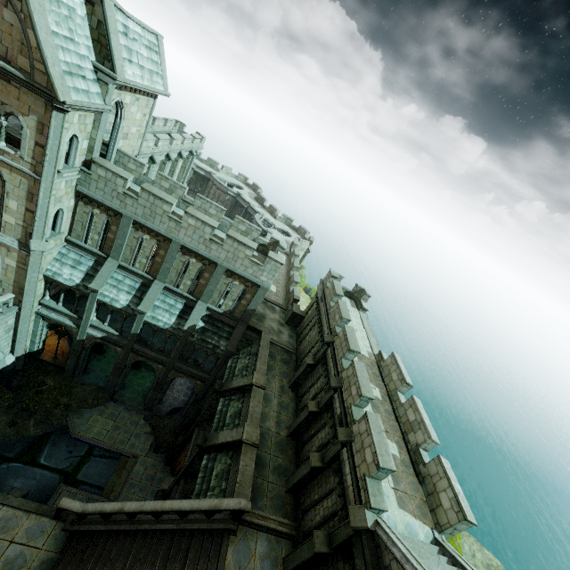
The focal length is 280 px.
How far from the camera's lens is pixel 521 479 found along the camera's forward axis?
73.1m

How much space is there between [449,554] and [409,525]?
4.42ft

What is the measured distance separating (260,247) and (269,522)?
16.2m

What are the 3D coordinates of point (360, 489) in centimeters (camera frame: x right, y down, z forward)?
(266, 723, 1008)

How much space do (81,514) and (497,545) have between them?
7087 cm

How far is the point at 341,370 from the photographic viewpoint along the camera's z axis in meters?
14.9

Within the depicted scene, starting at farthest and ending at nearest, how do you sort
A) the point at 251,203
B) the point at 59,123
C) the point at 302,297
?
the point at 302,297 > the point at 251,203 > the point at 59,123

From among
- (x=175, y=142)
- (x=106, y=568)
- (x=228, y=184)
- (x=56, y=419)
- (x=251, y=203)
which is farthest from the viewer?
(x=228, y=184)

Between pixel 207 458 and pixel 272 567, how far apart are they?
523cm

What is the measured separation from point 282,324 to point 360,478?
49.6 ft

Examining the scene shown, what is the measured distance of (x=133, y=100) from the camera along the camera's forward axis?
17938 mm

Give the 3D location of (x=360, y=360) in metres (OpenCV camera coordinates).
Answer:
(4.58, 4.58, 17.34)

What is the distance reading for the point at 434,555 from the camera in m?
9.16

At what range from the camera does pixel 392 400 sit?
1548 centimetres

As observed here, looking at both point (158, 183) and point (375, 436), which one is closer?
point (375, 436)

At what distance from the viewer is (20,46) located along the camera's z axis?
11.9 m

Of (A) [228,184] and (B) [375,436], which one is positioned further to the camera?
(A) [228,184]

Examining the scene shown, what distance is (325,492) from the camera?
39.1ft

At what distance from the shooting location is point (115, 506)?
11570 mm

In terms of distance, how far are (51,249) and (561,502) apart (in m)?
116

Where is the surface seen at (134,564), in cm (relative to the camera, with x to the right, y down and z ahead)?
(-571, 1055, 1077)

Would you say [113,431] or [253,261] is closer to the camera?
[253,261]

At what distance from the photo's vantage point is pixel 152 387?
23000 mm
